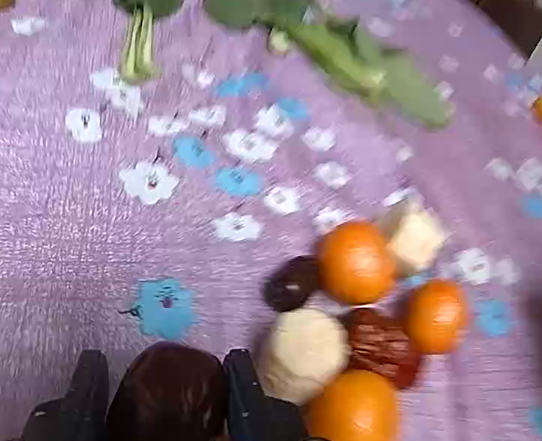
Input: the spot at pixel (x=189, y=353) further from lens than the spot at pixel (x=40, y=121)
(a) Yes
(b) No
Output: (b) No
Input: Measure the spot at pixel (x=386, y=424) to the spot at pixel (x=40, y=121), straight line.
(a) 48mm
(b) 100mm
(c) 23mm
(d) 208mm
Output: (d) 208mm
Input: Camera-to-spot at pixel (x=4, y=144) range?
(a) 403mm
(b) 834mm
(c) 194mm
(d) 1730mm
Output: (c) 194mm
Input: Guess how far the spot at pixel (x=400, y=228) is from the lens.
(a) 474mm
(b) 209mm
(c) 139mm
(d) 315mm
Output: (b) 209mm
Input: Judging from the image, how far is the spot at pixel (x=429, y=29) from the spot at pixel (x=189, y=353)?
(a) 280mm
(b) 518mm
Output: (b) 518mm
